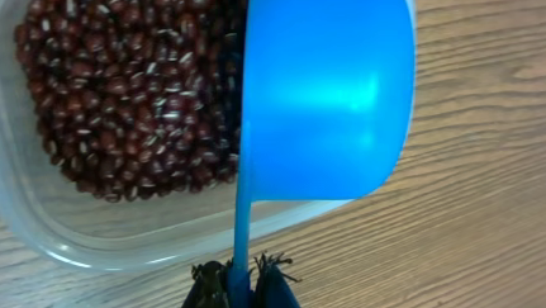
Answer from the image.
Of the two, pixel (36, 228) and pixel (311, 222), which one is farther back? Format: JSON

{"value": "pixel (311, 222)"}

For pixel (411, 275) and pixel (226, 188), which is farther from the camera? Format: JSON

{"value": "pixel (411, 275)"}

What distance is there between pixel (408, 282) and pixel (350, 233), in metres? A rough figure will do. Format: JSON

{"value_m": 0.08}

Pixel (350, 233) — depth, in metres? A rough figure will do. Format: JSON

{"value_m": 0.29}

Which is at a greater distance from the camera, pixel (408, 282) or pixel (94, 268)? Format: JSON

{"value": "pixel (408, 282)"}

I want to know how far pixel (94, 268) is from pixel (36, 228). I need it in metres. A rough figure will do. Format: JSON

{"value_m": 0.04}

